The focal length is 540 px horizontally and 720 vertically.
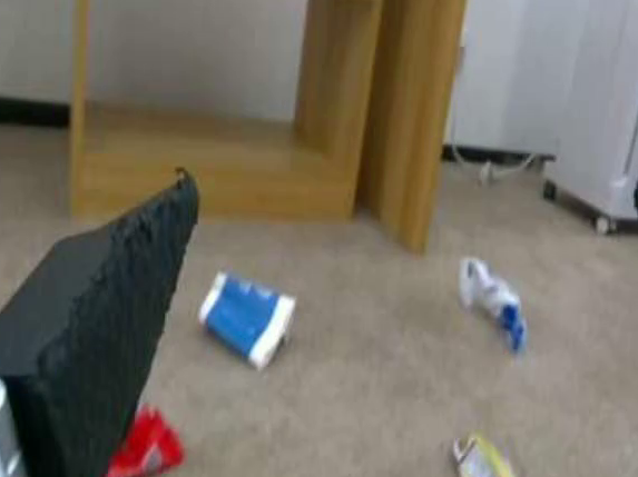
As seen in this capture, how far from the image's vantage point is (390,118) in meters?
1.215

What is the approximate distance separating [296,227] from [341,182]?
0.434ft

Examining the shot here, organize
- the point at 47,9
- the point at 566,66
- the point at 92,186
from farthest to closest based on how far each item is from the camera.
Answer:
1. the point at 566,66
2. the point at 47,9
3. the point at 92,186

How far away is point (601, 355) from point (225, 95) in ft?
3.555

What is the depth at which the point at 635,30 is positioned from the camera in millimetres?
1365

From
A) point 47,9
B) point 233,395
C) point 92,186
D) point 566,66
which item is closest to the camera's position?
point 233,395

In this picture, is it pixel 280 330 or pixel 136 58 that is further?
pixel 136 58

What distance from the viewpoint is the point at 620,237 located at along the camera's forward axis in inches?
60.01

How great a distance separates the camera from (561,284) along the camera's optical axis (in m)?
1.154

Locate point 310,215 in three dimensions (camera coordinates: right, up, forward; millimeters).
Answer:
(-15, 41, 1193)

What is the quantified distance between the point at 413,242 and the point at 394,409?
472 millimetres

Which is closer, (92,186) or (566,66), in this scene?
(92,186)

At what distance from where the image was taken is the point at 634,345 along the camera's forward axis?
0.969 meters

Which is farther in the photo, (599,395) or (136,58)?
(136,58)

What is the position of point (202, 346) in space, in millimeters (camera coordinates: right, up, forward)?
(-154, -107, 763)

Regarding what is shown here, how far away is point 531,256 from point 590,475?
25.94 inches

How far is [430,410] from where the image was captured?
72.0 cm

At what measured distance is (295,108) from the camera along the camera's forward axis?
1482 millimetres

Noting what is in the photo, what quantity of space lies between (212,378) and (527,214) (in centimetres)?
113.2

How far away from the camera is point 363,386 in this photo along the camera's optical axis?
0.746 m

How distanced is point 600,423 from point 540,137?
4.874 feet

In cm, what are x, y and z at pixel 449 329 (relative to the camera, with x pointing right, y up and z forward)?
(22.2, -11.4, 90.9)

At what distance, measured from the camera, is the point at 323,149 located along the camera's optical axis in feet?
4.328
